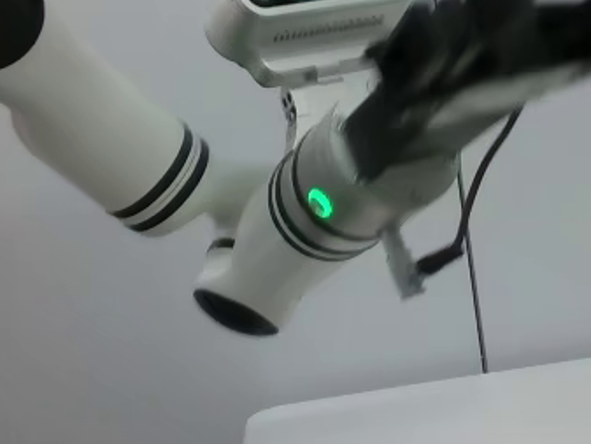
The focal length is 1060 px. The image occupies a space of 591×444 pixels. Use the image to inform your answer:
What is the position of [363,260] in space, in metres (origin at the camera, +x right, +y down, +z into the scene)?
(0.054, 0.031, 0.840)

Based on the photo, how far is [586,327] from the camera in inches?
33.14

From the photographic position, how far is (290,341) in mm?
845

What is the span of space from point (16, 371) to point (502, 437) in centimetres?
37.6

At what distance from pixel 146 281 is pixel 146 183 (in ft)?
0.92

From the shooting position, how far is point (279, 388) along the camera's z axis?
0.85 m

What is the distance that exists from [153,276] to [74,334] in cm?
7.3

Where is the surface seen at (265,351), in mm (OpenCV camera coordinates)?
(-23, 101, 845)

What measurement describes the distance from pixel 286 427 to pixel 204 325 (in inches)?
4.20

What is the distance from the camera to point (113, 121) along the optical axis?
1.794ft

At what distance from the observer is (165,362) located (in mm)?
843

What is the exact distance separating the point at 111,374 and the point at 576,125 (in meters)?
0.41

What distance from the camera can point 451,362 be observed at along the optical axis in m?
0.85

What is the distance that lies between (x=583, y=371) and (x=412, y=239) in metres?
0.17

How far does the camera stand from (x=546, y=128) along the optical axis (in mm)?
827

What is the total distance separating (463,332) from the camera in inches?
33.40

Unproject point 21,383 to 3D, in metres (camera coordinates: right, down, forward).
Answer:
(-0.207, 0.122, 0.843)

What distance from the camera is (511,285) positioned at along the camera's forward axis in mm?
842
